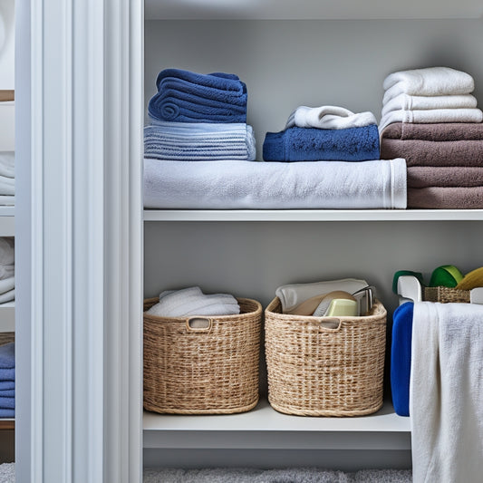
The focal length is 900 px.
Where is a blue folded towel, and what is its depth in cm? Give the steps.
Pixel: (323, 144)
Opposite edges: (264, 146), (378, 143)
Apparent span = sqrt((378 - 264)^2 + (146 - 143)^2) = 114 px
Actual span ≈ 29.4 cm
Distance = focal length * actual span / apparent span = 900 * 29.4 / 114 = 232.1 cm
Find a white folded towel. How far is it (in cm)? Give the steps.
Pixel: (275, 184)
Opposite edges: (144, 186), (405, 184)
Apparent span = sqrt((405 - 144)^2 + (186 - 184)^2) = 261 px
Actual span ≈ 65.7 cm
Distance = focal length * actual span / apparent span = 900 * 65.7 / 261 = 226.6 cm
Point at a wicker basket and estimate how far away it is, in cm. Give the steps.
Pixel: (325, 362)
Opposite edges: (266, 357), (383, 368)
Apparent span = sqrt((383 - 266)^2 + (368 - 357)^2) = 118 px
Actual span ≈ 29.9 cm
Distance = focal length * actual span / apparent span = 900 * 29.9 / 118 = 228.1 cm
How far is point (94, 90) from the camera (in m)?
1.850
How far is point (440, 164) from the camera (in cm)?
232.1
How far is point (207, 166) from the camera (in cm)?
228.0
